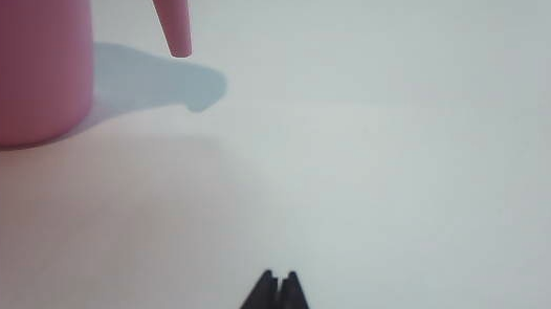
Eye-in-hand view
Locate a watering can with one point. x=31, y=4
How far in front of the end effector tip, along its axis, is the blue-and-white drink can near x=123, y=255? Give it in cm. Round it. not in this picture
